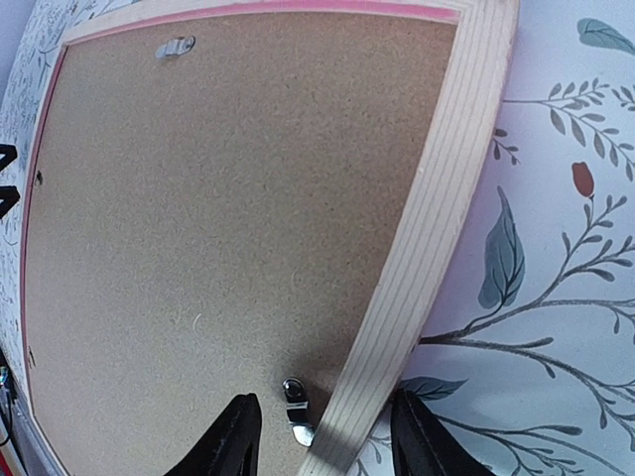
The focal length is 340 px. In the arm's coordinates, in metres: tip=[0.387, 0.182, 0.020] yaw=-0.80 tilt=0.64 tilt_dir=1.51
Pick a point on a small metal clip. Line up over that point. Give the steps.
Small metal clip: pixel (296, 397)
Spot straight below the gripper: (326, 407)
Error right in the picture ≈ -0.013 m
Error up in the picture ≈ -0.002 m
Picture right, in the arm's axes = (cos(yaw), sin(yaw)) = (cos(-0.80), sin(-0.80)) = (0.697, -0.717)
Picture up, in the arm's axes = (-sin(yaw), cos(yaw)) = (0.717, 0.697)
Move = error right · picture right + error up · picture up = -0.013 · (0.697, -0.717) + (-0.002) · (0.717, 0.697) = (-0.010, 0.008) m
Target = tip + move = (0.387, 0.182) + (-0.010, 0.008) = (0.377, 0.190) m
Length of the move = √((-0.010)² + 0.008²) = 0.013 m
Lined up already (within 0.02 m)? 0.013 < 0.02, so yes
